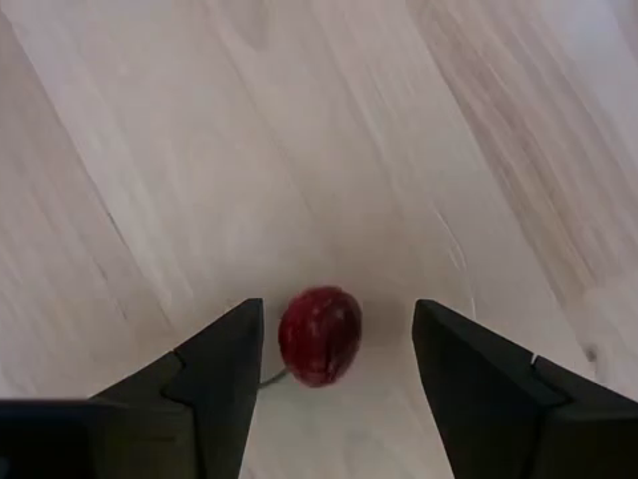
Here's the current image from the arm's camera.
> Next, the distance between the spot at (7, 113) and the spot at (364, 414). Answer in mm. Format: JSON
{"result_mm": 123}
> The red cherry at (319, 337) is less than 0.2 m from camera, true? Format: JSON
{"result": true}
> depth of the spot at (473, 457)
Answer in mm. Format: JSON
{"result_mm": 77}
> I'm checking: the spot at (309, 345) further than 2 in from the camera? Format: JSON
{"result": true}
